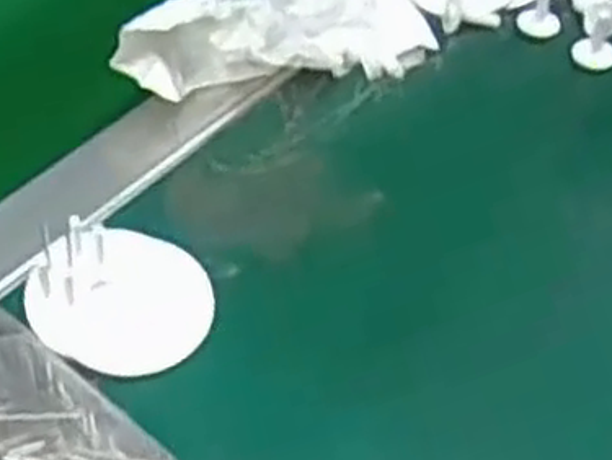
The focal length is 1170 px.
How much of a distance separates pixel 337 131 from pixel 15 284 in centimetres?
16.1

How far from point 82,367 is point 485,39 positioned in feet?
0.855

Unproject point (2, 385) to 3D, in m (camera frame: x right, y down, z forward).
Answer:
(-0.110, 0.057, 0.426)

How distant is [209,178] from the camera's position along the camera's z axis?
0.508 metres

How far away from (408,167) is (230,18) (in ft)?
0.339

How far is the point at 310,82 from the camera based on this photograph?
556 millimetres

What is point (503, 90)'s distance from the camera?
0.553 metres

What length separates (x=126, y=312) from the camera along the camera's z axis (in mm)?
460

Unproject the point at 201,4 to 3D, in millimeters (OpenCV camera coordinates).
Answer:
(-46, -100, 510)

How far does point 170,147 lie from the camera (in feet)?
1.725

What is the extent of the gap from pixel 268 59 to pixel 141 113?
0.215 feet

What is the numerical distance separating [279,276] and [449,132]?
11.0cm

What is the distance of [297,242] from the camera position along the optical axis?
1.629 feet

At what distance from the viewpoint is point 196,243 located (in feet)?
1.597

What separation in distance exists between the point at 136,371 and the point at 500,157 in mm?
192

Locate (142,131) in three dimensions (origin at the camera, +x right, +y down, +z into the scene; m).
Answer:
(-0.075, -0.046, 0.537)

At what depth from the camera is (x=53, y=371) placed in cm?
43.7

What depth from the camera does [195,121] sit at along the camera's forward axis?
539 mm
